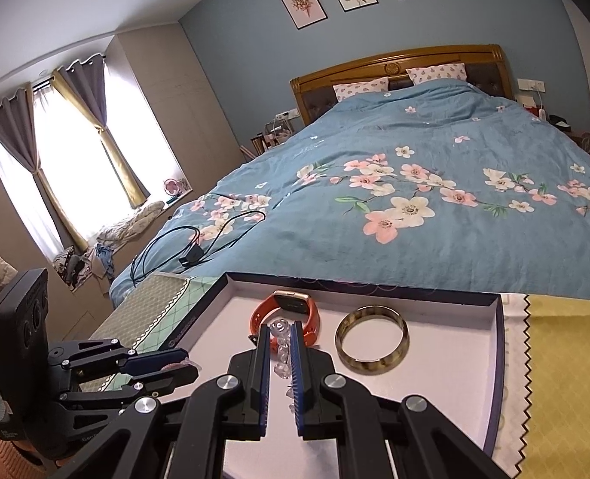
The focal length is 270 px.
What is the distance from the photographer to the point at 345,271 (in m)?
0.414

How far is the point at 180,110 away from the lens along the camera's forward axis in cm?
221.8

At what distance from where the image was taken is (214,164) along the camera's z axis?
2603mm

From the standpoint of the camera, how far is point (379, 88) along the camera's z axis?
64.17 inches

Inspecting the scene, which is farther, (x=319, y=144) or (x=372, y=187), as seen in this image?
(x=319, y=144)

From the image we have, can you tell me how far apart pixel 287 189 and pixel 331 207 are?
0.361 m

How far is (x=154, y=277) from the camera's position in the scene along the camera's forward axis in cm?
46.4

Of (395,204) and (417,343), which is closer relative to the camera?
(417,343)

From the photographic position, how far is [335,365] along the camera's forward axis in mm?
197

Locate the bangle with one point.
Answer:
(371, 346)

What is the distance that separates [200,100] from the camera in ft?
7.877

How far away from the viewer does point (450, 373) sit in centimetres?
15.2

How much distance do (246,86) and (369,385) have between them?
2.812 m

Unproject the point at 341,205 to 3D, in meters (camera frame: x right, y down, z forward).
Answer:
(0.093, -0.069, 0.522)

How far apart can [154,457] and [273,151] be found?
1.515m

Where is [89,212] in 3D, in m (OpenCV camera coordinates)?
(-1.843, -0.300, 1.850)

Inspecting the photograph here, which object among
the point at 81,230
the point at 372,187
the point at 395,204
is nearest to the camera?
the point at 395,204

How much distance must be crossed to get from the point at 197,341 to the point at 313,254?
254mm
